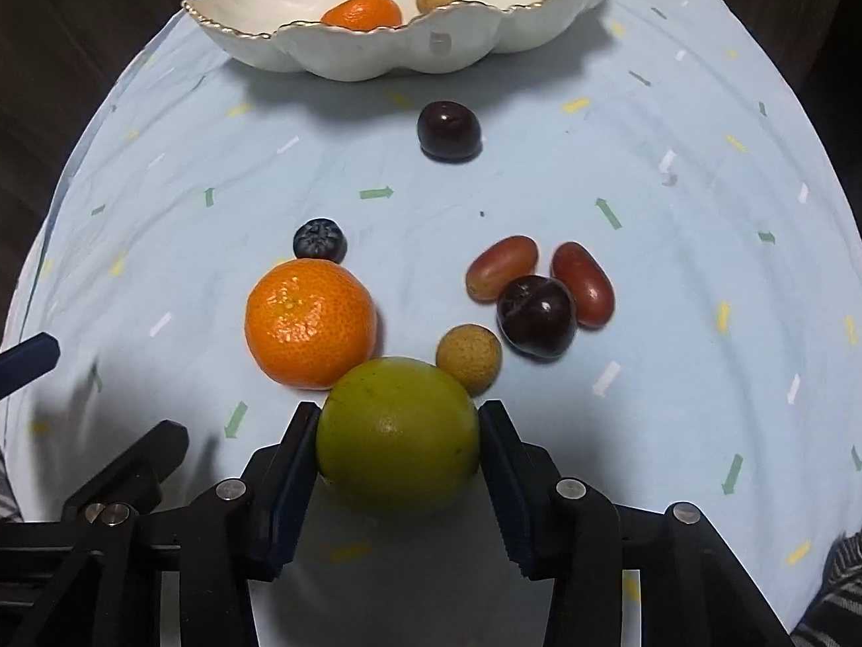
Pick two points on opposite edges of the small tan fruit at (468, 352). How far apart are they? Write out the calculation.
Physical size: about 2.1 cm
Endpoints: (446, 333), (496, 376)
Size in the image = sqrt((496 - 446)^2 + (376 - 333)^2) = 66 px
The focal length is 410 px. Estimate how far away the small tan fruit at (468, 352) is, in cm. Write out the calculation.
Distance from the camera = focal length * physical size / size in the image = 410 * 2.1 / 66 = 13.0 cm
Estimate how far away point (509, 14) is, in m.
0.135
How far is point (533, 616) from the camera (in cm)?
10.2
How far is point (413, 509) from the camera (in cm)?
9.5
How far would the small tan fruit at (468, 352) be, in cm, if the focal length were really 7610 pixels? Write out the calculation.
Distance from the camera = focal length * physical size / size in the image = 7610 * 2.1 / 66 = 242.1 cm
